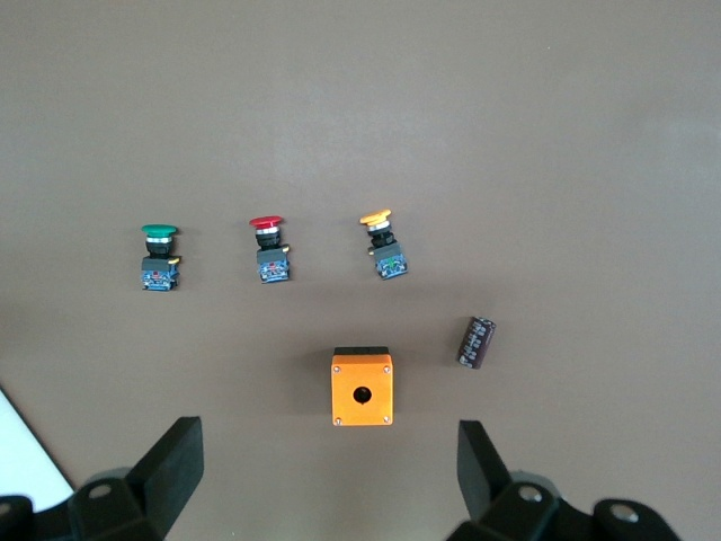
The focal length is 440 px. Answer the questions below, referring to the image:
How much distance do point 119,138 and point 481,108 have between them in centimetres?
43.7

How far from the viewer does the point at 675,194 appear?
0.544 m

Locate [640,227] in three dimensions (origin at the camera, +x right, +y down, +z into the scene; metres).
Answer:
(0.353, -0.058, 0.551)

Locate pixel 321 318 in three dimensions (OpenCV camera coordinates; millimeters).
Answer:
(-54, 60, 564)

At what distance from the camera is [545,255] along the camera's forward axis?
1.820 feet

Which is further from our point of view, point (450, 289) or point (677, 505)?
point (677, 505)

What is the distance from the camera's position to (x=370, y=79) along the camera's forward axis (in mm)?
515

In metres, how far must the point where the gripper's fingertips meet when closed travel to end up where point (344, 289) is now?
0.396

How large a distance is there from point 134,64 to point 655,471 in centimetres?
86.6

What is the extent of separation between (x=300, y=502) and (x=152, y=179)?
474mm

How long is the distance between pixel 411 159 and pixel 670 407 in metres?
0.491

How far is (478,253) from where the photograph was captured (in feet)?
1.814

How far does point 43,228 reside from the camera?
538mm

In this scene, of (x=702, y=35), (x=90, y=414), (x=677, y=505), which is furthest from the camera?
(x=677, y=505)

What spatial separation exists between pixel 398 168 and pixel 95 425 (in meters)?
0.527

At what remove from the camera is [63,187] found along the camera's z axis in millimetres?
530

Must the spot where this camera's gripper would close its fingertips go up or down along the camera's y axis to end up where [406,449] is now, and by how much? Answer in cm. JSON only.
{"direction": "down", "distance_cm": 18.3}

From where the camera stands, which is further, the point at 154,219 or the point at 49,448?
the point at 49,448

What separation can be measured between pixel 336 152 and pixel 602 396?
48.0 centimetres

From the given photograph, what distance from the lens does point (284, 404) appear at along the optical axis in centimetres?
58.3

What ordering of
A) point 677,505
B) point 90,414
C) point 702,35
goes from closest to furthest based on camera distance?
point 702,35, point 90,414, point 677,505

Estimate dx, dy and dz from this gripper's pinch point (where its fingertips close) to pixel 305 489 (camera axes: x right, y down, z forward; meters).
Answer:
(-0.069, 0.244, 0.442)

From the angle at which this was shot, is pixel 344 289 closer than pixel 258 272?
No

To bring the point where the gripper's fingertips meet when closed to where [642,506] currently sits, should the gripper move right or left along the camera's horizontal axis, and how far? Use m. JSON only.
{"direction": "right", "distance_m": 0.075}

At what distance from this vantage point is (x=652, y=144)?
53.4cm

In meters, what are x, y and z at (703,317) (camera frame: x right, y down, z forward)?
(0.451, 0.060, 0.573)

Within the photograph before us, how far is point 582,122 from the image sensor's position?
52.7 cm
